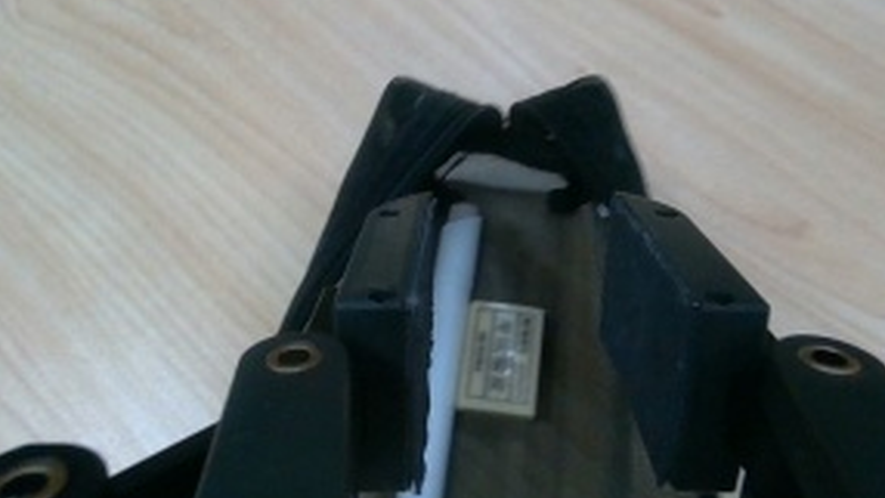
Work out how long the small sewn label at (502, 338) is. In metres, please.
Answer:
About 0.033 metres
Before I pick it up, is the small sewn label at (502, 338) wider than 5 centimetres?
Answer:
No
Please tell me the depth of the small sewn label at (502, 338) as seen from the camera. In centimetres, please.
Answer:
About 20.4 centimetres
